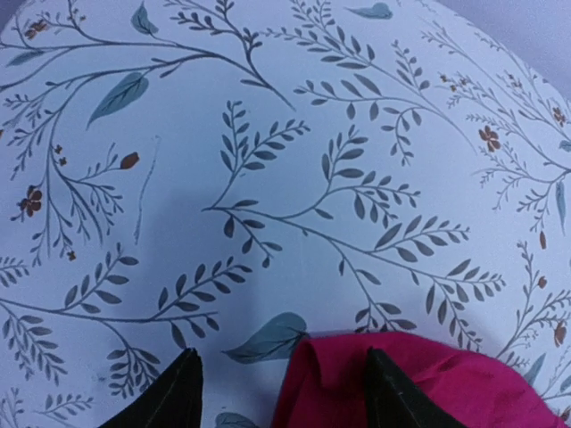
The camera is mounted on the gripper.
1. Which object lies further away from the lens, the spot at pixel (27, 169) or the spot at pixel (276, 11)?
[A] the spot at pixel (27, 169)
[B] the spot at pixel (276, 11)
[B] the spot at pixel (276, 11)
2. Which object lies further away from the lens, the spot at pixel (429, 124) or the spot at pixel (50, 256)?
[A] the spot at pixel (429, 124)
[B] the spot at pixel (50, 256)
[A] the spot at pixel (429, 124)
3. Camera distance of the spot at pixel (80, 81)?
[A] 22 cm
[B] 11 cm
[B] 11 cm
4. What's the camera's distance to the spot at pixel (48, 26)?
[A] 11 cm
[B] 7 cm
[A] 11 cm
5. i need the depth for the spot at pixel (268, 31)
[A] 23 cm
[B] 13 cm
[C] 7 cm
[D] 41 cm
[B] 13 cm
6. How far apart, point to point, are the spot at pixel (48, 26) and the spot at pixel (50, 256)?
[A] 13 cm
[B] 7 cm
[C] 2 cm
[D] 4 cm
[A] 13 cm
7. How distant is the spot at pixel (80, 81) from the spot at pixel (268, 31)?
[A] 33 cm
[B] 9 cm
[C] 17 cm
[B] 9 cm
